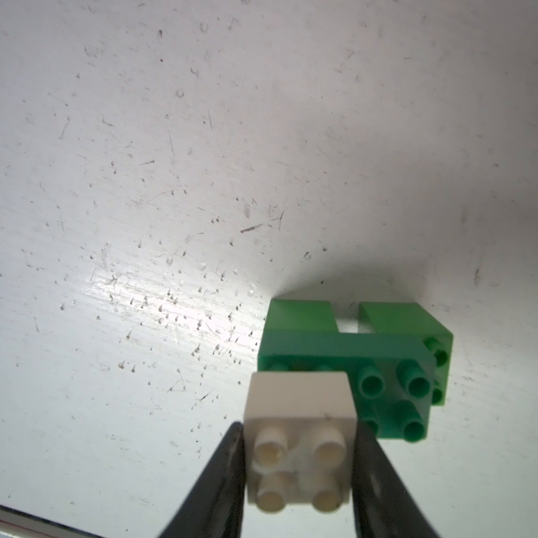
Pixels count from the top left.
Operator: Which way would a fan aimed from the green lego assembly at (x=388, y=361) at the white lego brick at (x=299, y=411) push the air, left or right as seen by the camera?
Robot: left
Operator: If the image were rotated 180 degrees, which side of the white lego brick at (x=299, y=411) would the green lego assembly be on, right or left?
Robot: left
